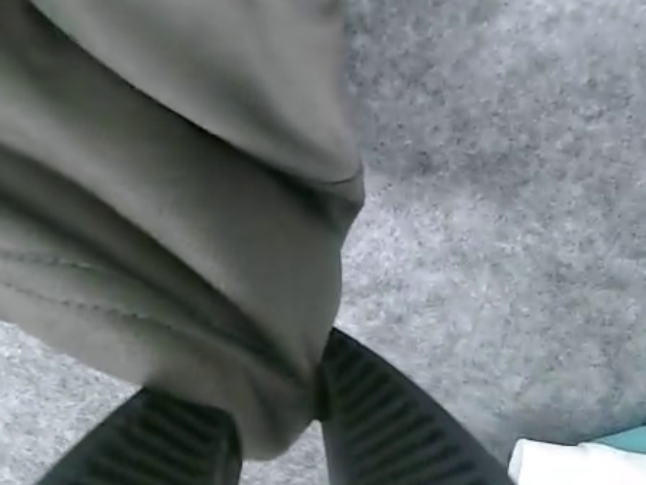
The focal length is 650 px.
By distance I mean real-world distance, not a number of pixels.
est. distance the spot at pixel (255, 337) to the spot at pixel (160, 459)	0.029 m
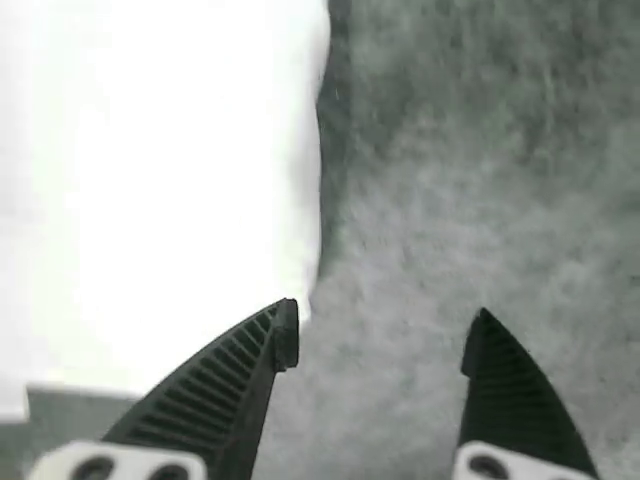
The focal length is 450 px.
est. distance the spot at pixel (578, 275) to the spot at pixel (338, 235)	0.092 m
